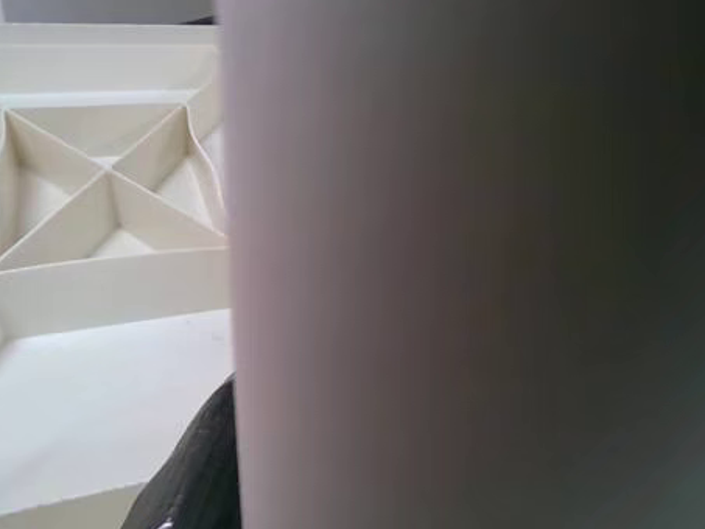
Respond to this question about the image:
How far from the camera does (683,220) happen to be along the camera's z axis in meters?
0.070

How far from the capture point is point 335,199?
0.078m

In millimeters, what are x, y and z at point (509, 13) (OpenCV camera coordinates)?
(17, -27, 67)

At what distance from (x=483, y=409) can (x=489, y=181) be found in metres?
0.028

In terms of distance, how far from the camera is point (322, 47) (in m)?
0.071

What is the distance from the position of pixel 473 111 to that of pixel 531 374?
3.2 cm

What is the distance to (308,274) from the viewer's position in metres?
0.082

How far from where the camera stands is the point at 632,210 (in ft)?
0.230

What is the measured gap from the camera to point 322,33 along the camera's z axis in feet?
0.231

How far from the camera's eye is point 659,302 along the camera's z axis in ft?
0.242

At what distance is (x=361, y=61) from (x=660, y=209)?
3.7 cm

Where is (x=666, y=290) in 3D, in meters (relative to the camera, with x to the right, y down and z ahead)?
(0.037, 0.003, 0.073)

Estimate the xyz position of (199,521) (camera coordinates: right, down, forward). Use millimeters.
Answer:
(-17, 28, 67)

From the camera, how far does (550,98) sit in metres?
0.068

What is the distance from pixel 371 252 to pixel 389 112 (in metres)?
0.017

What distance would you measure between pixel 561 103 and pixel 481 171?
0.037ft

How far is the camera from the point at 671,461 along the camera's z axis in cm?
7.8

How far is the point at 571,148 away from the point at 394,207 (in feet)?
0.071
